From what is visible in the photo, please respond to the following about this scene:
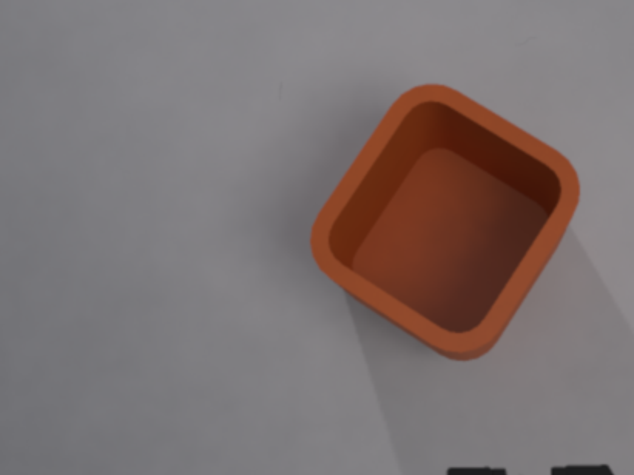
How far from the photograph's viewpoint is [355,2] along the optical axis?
1.515 feet

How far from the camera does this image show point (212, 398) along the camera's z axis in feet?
1.423

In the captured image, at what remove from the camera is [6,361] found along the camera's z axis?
458mm

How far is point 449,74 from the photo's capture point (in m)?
0.444

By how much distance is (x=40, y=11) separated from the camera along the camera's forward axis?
49.5cm

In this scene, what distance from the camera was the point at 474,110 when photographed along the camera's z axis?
1.193ft

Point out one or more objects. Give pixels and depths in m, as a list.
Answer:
- bin (446, 219): 0.425 m

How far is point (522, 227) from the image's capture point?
1.368 ft

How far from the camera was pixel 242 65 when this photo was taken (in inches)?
18.37
